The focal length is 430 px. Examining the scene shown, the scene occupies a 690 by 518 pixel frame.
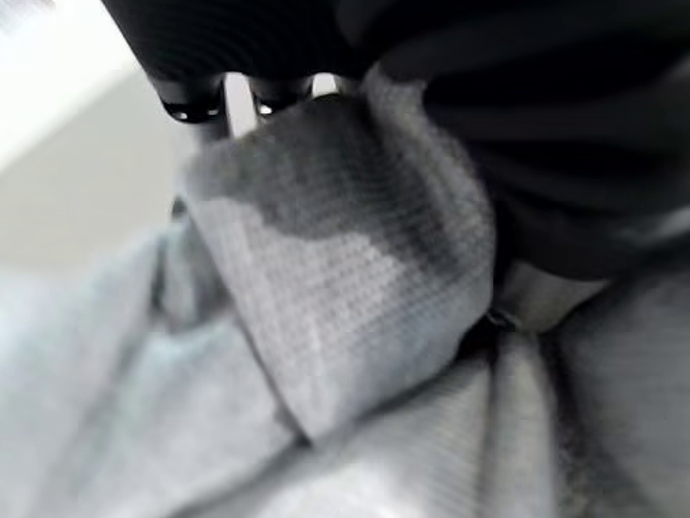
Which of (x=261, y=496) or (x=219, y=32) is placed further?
(x=261, y=496)

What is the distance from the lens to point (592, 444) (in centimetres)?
7.6

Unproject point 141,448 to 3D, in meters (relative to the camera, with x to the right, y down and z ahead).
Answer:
(-0.056, 0.053, 0.115)

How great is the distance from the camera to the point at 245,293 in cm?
10.7

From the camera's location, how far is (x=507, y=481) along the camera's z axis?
77 mm

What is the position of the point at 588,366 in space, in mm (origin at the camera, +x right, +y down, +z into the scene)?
(45, 20, 77)

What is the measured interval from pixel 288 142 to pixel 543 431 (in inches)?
3.55

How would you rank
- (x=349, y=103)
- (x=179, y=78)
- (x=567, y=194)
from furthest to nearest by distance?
1. (x=349, y=103)
2. (x=179, y=78)
3. (x=567, y=194)

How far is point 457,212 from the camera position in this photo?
103 millimetres

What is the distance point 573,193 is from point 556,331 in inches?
1.37

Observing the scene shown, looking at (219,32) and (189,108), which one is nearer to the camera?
(219,32)

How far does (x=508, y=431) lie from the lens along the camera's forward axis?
0.259 ft

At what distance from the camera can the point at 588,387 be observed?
77mm

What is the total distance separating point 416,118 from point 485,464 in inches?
3.42

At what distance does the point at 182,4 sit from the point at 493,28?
0.049m

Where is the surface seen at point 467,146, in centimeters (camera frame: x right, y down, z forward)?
(1.9, -1.7, 6.7)

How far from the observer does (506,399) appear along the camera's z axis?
0.081 m

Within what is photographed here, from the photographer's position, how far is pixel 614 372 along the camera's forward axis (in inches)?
2.87

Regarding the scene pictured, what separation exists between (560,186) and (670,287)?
26mm

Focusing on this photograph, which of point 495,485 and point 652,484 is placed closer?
point 652,484

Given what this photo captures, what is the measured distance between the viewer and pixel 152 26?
7.7 cm

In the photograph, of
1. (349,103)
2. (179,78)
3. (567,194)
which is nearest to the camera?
(567,194)
